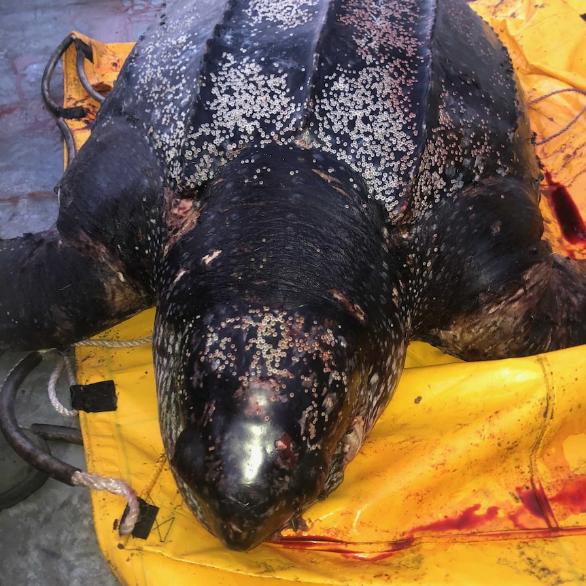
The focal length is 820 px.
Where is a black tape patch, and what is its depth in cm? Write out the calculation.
Pixel: (94, 397)
Edges: (71, 398), (116, 396)
Size in pixels = √((116 - 71)² + (398 - 396)²) = 45 px
Real size ≈ 6.8 cm
Distance = focal length · real size / size in pixels = 820 · 6.8 / 45 = 123.9 cm
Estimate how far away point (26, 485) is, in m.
1.212
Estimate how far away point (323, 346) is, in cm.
90.4
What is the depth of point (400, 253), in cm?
106.9
